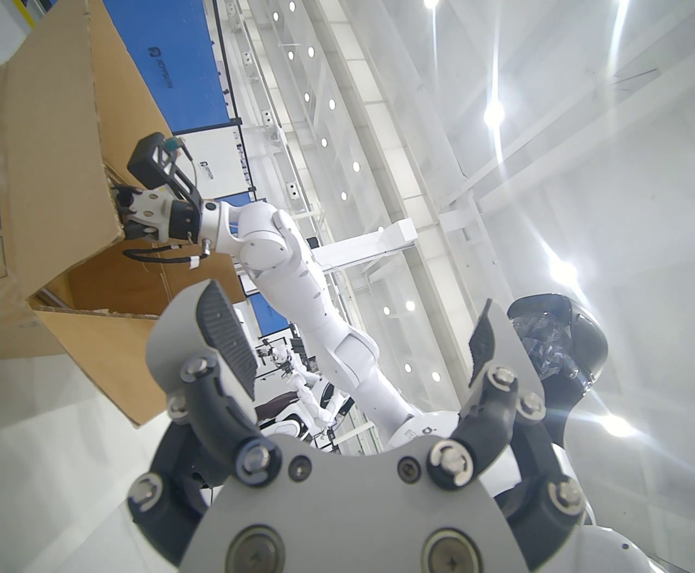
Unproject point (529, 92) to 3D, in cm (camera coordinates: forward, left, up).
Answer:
(329.2, -234.8, 262.9)

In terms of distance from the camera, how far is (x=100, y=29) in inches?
9.62

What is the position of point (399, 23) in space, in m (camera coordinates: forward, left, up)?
(4.360, -0.798, 4.736)

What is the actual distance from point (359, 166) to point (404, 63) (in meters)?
2.060

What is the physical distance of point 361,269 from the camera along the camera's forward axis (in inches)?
289.64

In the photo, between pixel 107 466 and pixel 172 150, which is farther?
pixel 107 466

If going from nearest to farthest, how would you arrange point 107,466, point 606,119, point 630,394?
point 107,466
point 606,119
point 630,394

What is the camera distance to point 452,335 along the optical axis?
5.174m

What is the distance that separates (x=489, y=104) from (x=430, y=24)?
1719 millimetres

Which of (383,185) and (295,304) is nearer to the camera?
(295,304)

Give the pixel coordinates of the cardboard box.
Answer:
(49, 135)

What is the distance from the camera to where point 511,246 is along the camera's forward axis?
167.57 inches

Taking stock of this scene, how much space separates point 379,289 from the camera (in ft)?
22.994

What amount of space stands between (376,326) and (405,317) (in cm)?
109.5

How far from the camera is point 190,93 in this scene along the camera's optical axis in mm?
2218

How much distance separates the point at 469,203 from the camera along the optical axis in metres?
4.598

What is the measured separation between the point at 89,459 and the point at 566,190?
4645 mm

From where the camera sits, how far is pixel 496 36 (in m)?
3.263
